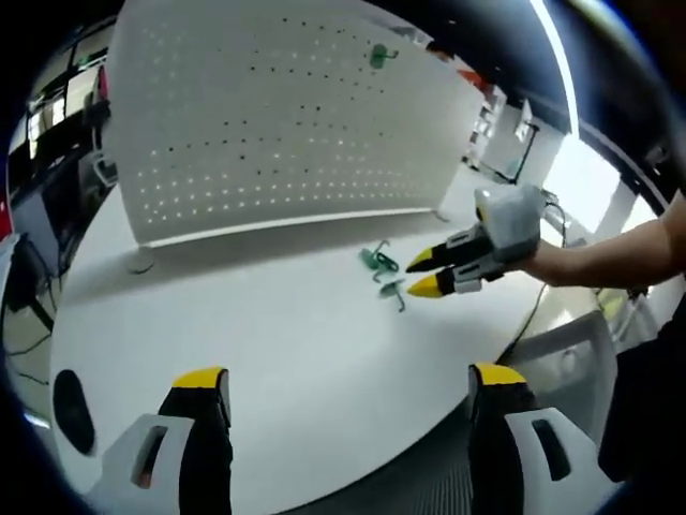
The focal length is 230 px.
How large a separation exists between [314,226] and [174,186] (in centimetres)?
25.2

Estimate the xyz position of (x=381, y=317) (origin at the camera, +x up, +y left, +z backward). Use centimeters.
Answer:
(-7.1, -4.5, -29.0)

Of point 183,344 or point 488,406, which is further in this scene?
point 183,344

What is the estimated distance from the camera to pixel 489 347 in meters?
0.28

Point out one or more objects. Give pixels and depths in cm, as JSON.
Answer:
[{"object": "white bench", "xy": [268, 323], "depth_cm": 24.5}, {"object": "white perforated pegboard panel", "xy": [268, 119], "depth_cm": 25.1}, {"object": "small green plastic hooks", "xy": [381, 268], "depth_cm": 36.1}]

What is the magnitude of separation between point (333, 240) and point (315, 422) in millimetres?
284

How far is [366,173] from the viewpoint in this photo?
1.320ft

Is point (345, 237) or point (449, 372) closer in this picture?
point (449, 372)

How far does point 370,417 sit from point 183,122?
0.40 metres

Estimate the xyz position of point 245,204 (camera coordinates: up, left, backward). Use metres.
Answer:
(0.091, 0.158, -0.324)

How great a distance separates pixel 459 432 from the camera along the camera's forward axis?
0.18 meters

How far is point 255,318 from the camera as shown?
0.805 ft

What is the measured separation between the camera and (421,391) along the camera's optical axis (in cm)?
22.0

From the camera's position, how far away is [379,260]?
0.37m

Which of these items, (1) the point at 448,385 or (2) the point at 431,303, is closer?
(1) the point at 448,385

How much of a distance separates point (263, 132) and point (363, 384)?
1.107 ft

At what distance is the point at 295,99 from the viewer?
24.7cm

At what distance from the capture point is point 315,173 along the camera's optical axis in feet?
1.15
